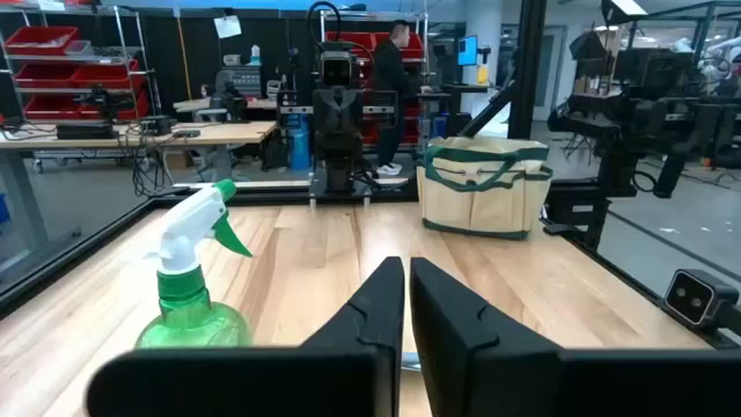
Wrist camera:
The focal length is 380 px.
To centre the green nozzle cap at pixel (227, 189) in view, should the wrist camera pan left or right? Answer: Left.
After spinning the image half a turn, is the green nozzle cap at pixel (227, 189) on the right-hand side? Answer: Yes.
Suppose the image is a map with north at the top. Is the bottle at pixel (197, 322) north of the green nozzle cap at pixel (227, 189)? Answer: No.
